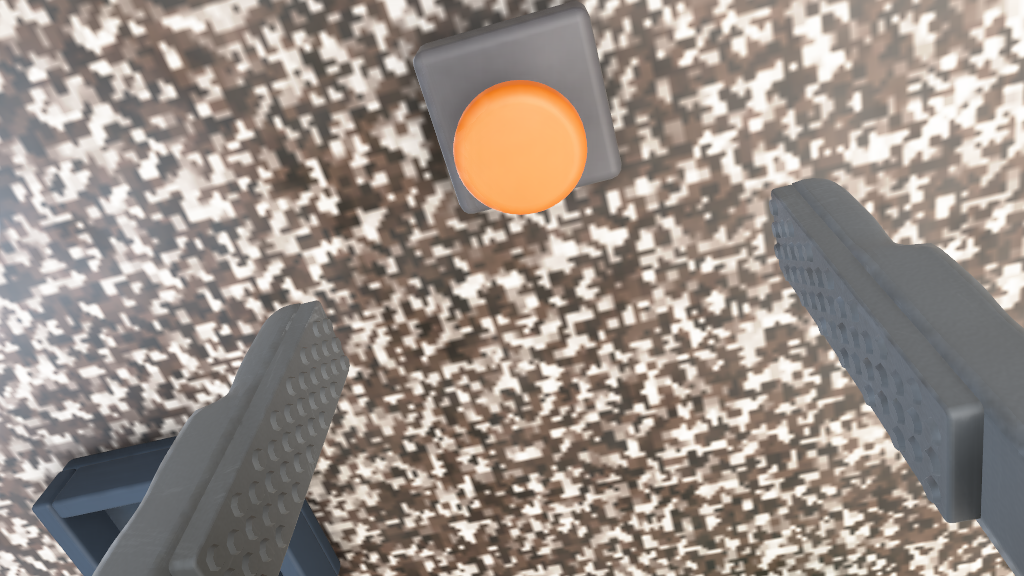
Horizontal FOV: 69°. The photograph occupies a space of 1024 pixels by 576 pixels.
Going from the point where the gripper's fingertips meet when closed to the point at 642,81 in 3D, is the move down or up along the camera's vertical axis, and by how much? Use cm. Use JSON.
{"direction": "up", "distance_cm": 6.5}

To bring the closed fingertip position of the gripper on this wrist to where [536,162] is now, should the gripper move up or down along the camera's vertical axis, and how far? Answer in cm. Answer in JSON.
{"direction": "up", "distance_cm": 3.2}

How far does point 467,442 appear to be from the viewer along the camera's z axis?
312mm

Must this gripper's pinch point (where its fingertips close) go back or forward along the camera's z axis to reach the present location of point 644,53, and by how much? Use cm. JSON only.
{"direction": "forward", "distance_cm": 10.1}

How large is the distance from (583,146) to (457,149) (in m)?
0.033

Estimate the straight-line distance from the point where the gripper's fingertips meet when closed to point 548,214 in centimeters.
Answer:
13.0

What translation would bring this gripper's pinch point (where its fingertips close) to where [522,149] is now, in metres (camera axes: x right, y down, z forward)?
(-0.003, -0.036, 0.062)

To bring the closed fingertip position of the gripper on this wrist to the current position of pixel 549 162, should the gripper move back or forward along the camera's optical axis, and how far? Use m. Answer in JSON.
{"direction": "forward", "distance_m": 0.064}

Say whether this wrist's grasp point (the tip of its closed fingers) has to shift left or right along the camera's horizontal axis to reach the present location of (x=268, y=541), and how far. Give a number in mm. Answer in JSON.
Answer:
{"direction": "left", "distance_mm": 38}

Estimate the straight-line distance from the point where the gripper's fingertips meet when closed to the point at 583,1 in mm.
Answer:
128

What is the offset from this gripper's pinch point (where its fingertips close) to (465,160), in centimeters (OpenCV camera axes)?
(-1.8, -3.3, 6.4)

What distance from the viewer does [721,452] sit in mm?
312

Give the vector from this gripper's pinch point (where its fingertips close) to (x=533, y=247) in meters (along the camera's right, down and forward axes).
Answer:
(0.002, -0.014, 0.134)

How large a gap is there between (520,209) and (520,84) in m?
0.033

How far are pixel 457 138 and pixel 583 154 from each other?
3.4 centimetres

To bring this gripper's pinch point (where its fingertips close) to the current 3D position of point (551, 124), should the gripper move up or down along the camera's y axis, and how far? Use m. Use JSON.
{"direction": "up", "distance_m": 0.041}

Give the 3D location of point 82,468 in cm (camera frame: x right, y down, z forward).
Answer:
(-17.6, 7.4, 30.8)

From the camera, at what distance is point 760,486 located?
1.054 feet

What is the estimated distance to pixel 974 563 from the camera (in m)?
0.342

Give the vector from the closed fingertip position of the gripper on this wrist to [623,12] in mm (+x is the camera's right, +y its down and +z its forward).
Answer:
(28, -84, 95)
